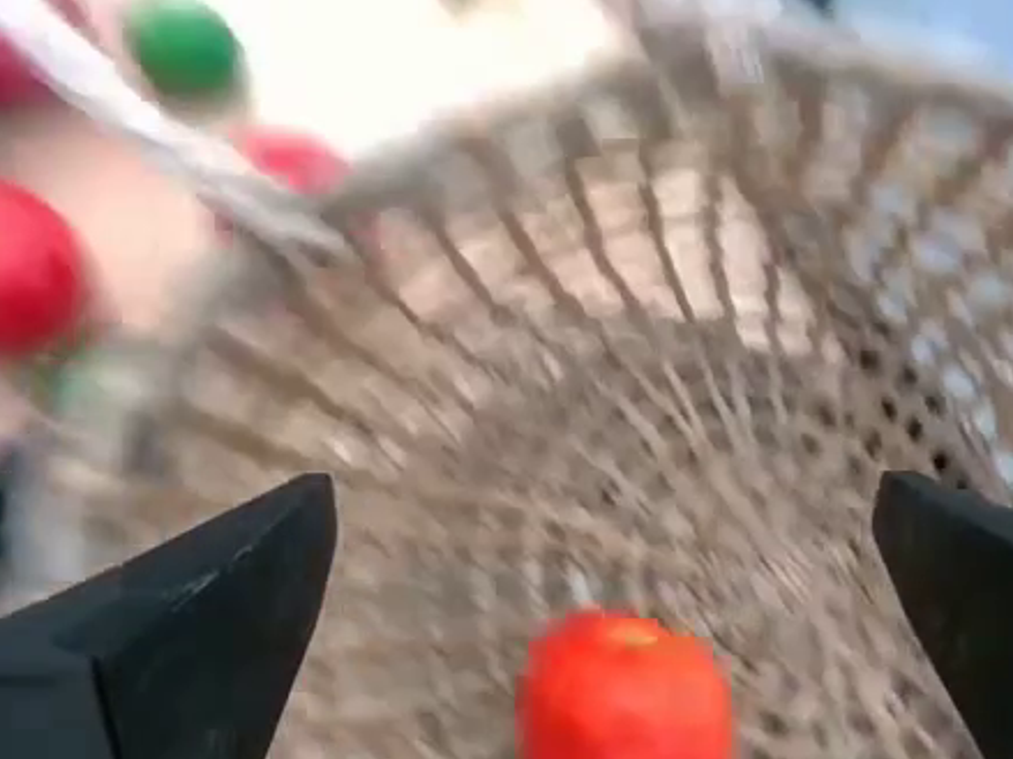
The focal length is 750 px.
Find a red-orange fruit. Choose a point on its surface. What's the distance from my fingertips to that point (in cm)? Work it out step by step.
Where the fingertips would meet: pixel (604, 500), depth ≈ 10.9 cm
Red-orange fruit: pixel (621, 704), depth ≈ 22.3 cm
Forward = object depth - fingertip depth = 22.3 - 10.9 = 11.4 cm
Right of the fingertips ≈ 1.7 cm
Down from the fingertips ≈ 8.1 cm
Distance = √(forward² + right² + down²) = √(11.4² + 1.7² + 8.1²) = 14.1 cm
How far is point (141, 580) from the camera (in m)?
0.071
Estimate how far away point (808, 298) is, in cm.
34.2
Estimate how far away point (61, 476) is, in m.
0.140
